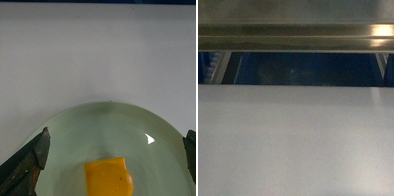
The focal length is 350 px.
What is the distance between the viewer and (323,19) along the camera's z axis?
1.149ft

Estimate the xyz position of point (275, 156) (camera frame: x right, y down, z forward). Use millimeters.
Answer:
(-22, 64, 374)

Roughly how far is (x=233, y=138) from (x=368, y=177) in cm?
15.0

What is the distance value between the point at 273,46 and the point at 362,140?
141mm

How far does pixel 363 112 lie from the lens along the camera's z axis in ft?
1.402

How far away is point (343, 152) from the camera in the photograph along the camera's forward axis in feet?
1.254

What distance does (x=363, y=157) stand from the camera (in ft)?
1.238

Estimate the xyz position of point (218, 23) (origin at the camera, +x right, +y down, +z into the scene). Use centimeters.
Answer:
(-7.7, -7.4, 35.1)

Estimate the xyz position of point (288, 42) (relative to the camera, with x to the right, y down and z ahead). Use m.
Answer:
(-0.009, -0.056, 0.368)

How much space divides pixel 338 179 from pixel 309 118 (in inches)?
3.52

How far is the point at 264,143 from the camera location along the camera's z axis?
0.386m

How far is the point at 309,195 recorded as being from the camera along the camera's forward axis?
1.118 feet

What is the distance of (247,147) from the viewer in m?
0.381

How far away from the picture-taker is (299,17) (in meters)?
0.347

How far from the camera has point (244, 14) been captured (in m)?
0.345
